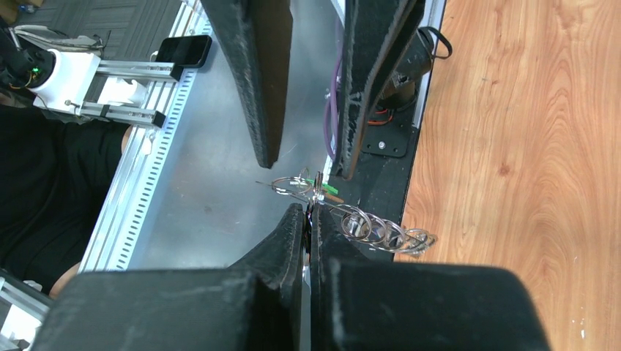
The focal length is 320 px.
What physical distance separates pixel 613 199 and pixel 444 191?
18.1 cm

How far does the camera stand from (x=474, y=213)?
1.351 ft

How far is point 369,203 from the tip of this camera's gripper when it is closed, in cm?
32.8

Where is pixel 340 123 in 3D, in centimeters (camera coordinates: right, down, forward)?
(1.1, -1.7, 10.6)

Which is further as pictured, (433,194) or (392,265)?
(433,194)

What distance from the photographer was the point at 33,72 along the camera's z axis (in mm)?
690

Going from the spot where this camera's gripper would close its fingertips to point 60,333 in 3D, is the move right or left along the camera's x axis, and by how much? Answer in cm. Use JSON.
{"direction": "left", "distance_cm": 1.8}

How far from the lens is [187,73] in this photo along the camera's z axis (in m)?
0.68

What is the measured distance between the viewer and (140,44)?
2156mm

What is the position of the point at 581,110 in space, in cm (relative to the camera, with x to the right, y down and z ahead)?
(35.3, -8.1, 40.0)

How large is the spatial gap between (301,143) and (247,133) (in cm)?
11.4

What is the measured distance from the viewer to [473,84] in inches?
18.00

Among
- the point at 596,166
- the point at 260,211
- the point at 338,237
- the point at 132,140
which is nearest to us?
the point at 338,237

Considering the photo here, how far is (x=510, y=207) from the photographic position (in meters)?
0.40

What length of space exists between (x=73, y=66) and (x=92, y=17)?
231.6 cm

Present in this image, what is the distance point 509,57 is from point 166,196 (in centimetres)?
62.4

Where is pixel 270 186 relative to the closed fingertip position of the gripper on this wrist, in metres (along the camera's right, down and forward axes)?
(-0.056, 0.004, 0.378)

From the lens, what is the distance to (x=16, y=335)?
26.09 inches

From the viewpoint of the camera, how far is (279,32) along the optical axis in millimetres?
115

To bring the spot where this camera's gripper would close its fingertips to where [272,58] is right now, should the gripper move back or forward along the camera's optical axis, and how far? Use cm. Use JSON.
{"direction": "back", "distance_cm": 3.9}

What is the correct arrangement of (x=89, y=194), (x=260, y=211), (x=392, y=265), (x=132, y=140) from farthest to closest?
(x=89, y=194) → (x=132, y=140) → (x=260, y=211) → (x=392, y=265)

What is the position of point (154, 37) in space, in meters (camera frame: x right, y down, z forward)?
(-1.037, -0.926, 2.119)

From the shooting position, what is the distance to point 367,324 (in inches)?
1.20

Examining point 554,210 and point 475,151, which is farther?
point 475,151

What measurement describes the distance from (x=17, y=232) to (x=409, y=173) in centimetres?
89.8

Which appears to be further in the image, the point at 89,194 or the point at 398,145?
the point at 89,194

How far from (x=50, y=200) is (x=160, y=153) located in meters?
0.39
